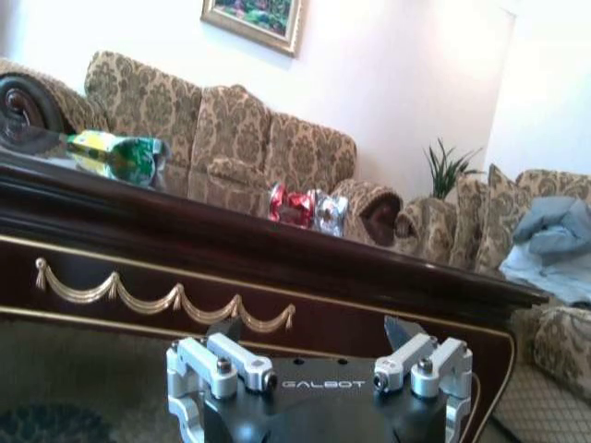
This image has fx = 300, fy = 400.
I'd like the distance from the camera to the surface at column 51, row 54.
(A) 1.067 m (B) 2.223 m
(B)

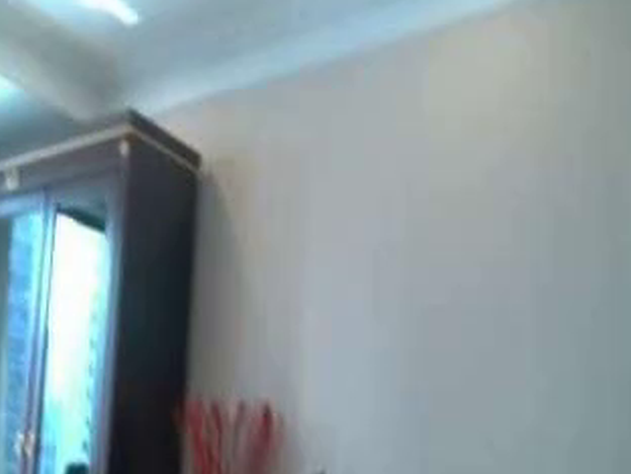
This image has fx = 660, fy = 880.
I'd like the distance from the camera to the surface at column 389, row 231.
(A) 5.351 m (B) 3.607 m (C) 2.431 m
(C)

